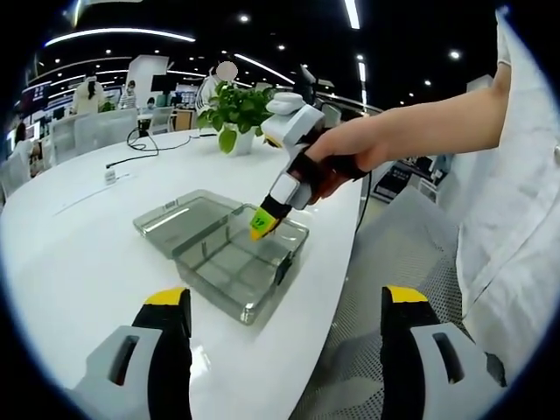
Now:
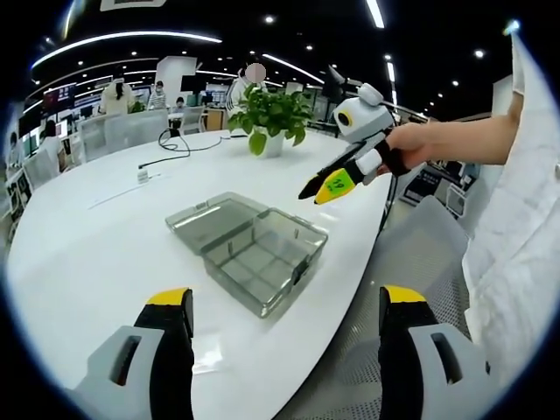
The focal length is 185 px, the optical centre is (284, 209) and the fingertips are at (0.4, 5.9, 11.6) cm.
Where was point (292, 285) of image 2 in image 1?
[276, 286]
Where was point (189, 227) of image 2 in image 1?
[160, 229]
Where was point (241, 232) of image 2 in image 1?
[215, 231]
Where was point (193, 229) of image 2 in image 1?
[164, 231]
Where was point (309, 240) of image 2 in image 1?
[288, 236]
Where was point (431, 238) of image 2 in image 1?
[415, 229]
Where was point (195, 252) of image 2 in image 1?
[167, 255]
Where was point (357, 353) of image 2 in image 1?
[343, 352]
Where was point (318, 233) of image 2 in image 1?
[297, 228]
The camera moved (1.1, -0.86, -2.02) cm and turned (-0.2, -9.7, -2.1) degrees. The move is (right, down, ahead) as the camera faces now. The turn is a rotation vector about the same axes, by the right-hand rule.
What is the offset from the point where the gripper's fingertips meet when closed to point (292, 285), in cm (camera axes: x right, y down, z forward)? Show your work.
Match in image 1: (276, 286)
Lens distortion: too large to triangulate
Estimated depth ~ 22.9 cm
Right of the camera ~ 1.1 cm
Down from the camera ~ 10.0 cm
Offset = (right, down, depth) - fingertips = (1.1, 10.0, 22.9) - (0.4, 5.9, 11.6) = (0.7, 4.1, 11.3) cm
Is that point where the fingertips would close? no
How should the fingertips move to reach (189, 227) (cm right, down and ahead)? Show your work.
Match in image 1: (160, 229)
Lens distortion: too large to triangulate
Estimated depth ~ 28.4 cm
Right of the camera ~ -16.1 cm
Down from the camera ~ 2.9 cm
Offset = (right, down, depth) - fingertips = (-16.1, 2.9, 28.4) - (0.4, 5.9, 11.6) = (-16.5, -3.0, 16.8) cm
Is that point where the fingertips would close? no
